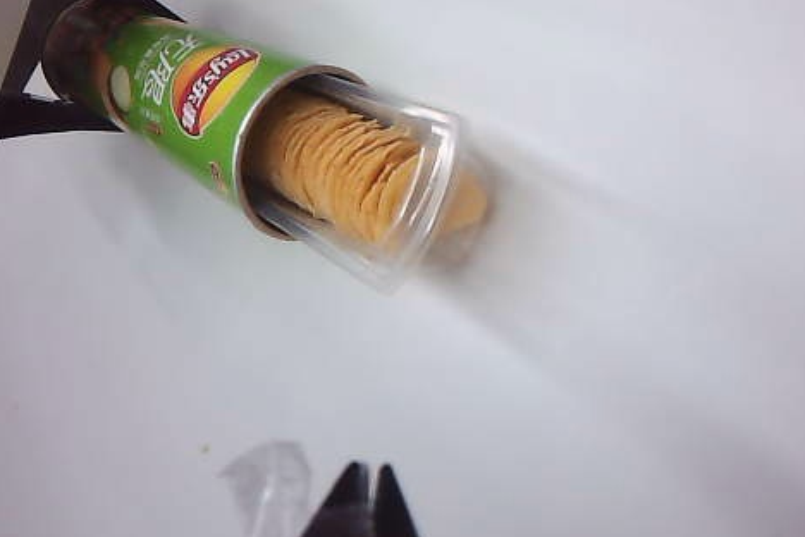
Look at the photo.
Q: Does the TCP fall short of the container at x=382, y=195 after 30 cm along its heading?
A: no
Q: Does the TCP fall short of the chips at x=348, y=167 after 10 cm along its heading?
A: yes
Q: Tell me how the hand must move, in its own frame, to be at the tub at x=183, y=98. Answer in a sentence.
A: Shift 9.9 cm to the left, 5.7 cm down and 22.0 cm forward.
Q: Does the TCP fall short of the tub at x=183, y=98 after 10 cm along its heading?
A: yes
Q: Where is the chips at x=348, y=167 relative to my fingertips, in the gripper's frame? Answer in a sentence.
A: Move 2.7 cm to the left, 5.7 cm down and 16.8 cm forward.
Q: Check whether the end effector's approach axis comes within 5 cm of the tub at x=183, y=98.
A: no
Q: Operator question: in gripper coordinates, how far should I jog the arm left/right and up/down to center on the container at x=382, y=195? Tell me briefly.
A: It's 1.4 cm to the left and 6.1 cm down.
